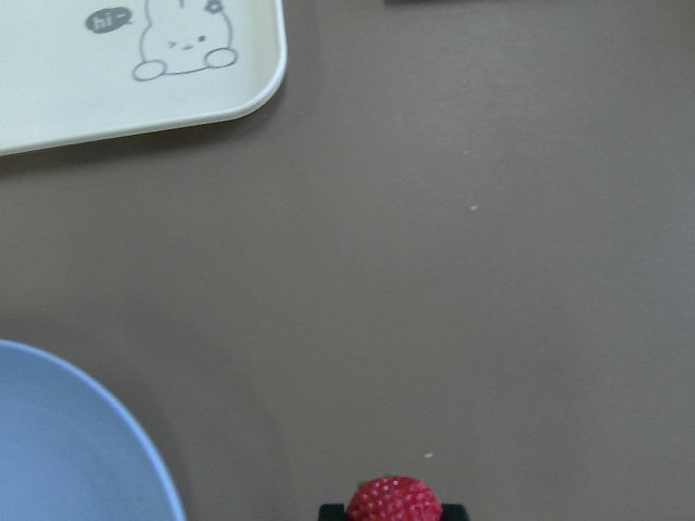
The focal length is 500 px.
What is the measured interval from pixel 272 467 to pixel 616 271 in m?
0.18

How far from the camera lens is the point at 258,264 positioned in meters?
0.25

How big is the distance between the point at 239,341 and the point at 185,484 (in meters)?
0.07

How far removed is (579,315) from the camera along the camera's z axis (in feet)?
0.75

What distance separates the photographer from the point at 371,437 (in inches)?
8.91

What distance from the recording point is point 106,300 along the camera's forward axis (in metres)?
0.26

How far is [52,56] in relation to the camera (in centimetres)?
28.8

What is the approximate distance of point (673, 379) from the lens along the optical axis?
0.22 m

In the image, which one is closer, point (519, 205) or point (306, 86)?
point (519, 205)

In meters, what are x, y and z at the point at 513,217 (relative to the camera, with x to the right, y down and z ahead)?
(0.078, -0.020, 0.240)

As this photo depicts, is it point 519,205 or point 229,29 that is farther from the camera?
point 229,29

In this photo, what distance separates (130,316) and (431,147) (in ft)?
0.57

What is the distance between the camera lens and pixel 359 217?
24.9cm

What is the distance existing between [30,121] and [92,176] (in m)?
0.05

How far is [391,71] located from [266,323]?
145 mm

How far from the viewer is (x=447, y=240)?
0.24 m

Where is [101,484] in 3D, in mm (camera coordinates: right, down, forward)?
(-114, 104, 230)

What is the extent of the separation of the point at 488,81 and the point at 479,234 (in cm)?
8.0

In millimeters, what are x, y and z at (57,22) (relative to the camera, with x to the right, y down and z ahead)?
(-171, -139, 293)

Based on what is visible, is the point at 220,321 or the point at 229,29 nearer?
the point at 220,321

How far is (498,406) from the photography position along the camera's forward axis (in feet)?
0.73
